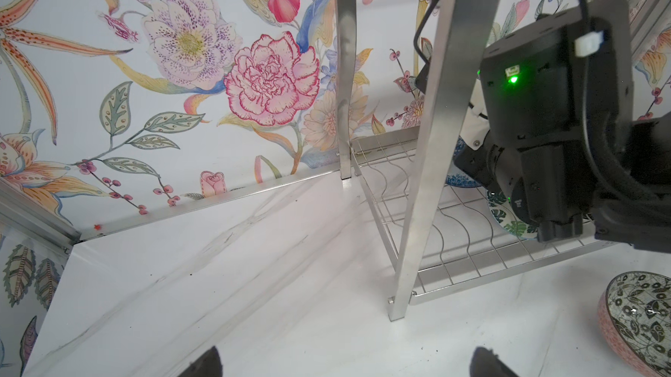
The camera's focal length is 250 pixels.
### At which pixel can you see a green leaf bowl, and how far away, in centimeters?
<505, 218>, 38 cm

